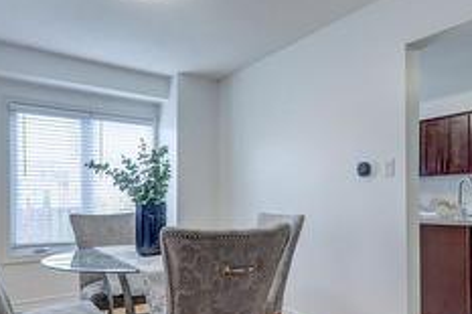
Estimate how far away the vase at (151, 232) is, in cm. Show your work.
Opposite edges: (150, 202), (150, 255)
True size: about 32.3 cm
Size in pixels = 255 - 202 = 53 px
Focal length: about 390 px
Distance = focal length * true size / size in pixels = 390 * 32.3 / 53 = 237.7 cm
